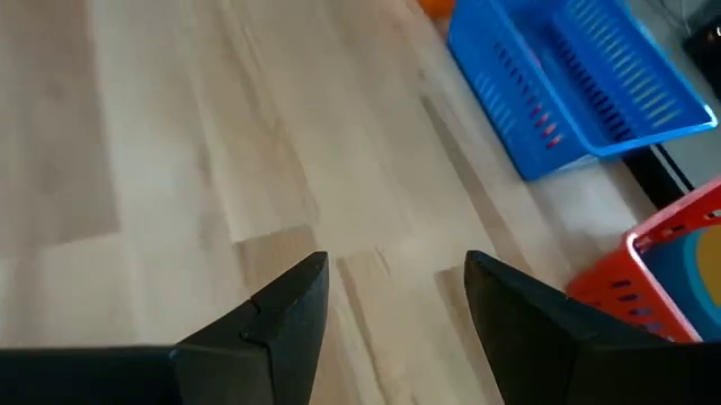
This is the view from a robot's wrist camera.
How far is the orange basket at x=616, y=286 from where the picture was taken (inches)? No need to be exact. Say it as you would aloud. Seven inches
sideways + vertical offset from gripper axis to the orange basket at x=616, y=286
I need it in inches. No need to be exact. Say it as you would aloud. Four inches to the right and two inches down
